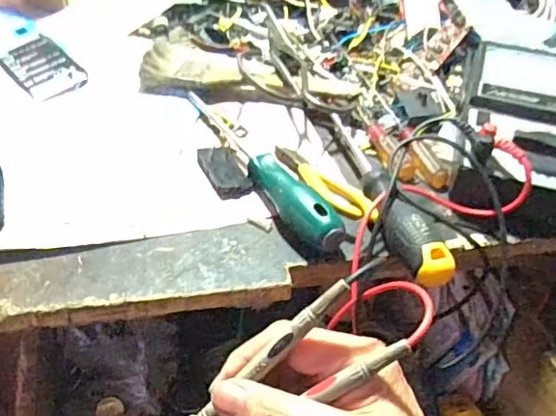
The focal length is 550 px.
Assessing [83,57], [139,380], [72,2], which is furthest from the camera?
[72,2]

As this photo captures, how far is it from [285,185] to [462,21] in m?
0.283

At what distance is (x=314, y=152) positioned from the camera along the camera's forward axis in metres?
0.440

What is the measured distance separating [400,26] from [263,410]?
43.2cm

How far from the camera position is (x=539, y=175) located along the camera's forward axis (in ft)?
1.277

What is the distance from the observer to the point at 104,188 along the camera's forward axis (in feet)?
1.286

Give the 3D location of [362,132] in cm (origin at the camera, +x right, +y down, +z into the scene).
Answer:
(6.7, -6.1, 47.1)

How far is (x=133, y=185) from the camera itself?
1.310ft

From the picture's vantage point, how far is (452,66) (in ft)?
1.778

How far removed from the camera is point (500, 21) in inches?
21.74

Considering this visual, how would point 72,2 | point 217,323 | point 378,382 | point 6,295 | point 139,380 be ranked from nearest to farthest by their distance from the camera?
1. point 378,382
2. point 6,295
3. point 139,380
4. point 217,323
5. point 72,2

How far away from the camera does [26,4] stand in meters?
0.588

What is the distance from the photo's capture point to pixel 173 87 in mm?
482

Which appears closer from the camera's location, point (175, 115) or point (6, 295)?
point (6, 295)

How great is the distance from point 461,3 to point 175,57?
0.276 m

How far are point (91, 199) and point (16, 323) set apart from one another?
107 mm

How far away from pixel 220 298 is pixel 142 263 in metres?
0.055

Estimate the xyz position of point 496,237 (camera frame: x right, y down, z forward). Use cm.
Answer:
(14.4, 2.1, 39.1)

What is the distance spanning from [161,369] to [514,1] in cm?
50.0

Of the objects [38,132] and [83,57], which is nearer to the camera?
[38,132]

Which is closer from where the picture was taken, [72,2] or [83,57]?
[83,57]

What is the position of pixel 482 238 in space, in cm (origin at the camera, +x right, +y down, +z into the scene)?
(13.4, 2.1, 38.9)

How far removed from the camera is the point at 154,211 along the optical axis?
37.9 centimetres
